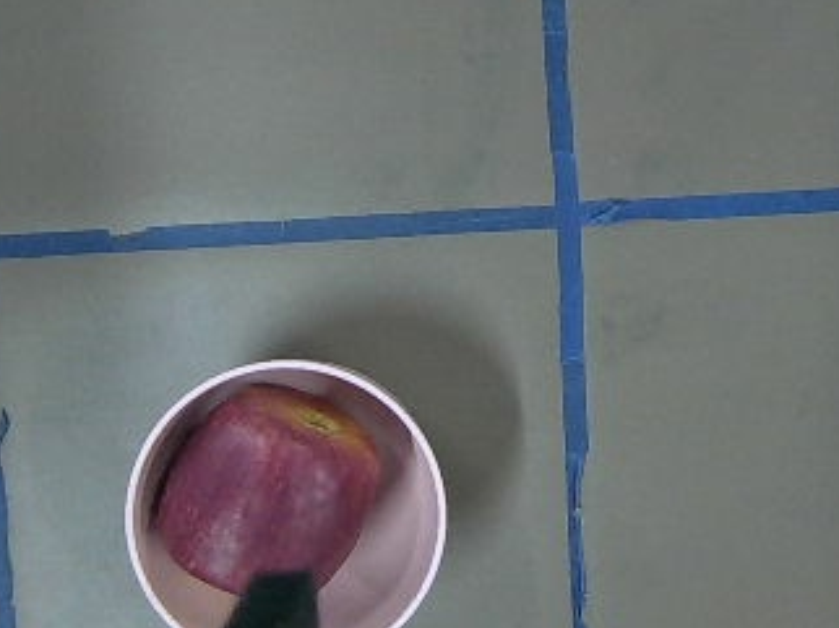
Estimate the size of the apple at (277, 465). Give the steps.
Actual span: about 7.9 cm
Edge pixels: (227, 591), (306, 395)
Span in pixels = sqrt((306 - 227)^2 + (591 - 395)^2) = 211 px
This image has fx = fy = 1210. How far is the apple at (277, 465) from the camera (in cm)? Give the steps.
Distance = focal length * actual span / span in pixels = 1210 * 7.9 / 211 = 45.3 cm
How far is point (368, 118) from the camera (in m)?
0.503
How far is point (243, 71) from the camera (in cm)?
50.0
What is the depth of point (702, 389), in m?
0.515
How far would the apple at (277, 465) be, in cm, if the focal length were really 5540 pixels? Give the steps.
Distance = focal length * actual span / span in pixels = 5540 * 7.9 / 211 = 207.4 cm
